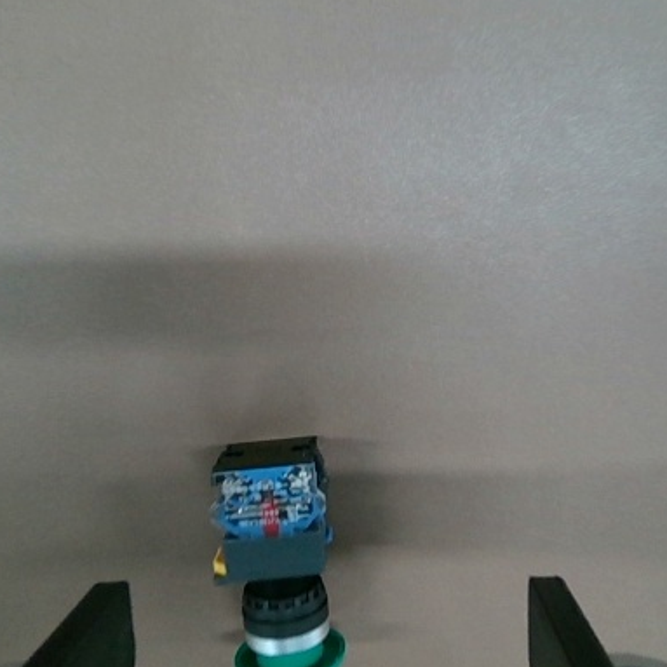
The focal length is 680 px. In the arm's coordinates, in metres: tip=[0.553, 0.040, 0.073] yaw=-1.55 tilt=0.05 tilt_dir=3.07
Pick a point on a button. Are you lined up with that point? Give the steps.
Button: at (272, 573)
Where the gripper would land: (342, 485)
Gap right in the picture ~ -0.021 m
Gap up in the picture ~ -0.019 m
Picture right, in the arm's axes = (cos(yaw), sin(yaw)) = (cos(-1.55), sin(-1.55)) = (0.021, -1.000)
Picture up, in the arm's axes = (-sin(yaw), cos(yaw)) = (1.000, 0.021)
Move = gap right * picture right + gap up * picture up = -0.021 * (0.021, -1.000) + (-0.019) * (1.000, 0.021) = (-0.019, 0.021) m
Target = tip + move = (0.553, 0.040) + (-0.019, 0.021) = (0.534, 0.061) m
Distance to move = sqrt((-0.019)**2 + 0.021**2) = 0.028 m
Lined up (within 0.02 m)? 0.028 >= 0.02, so no
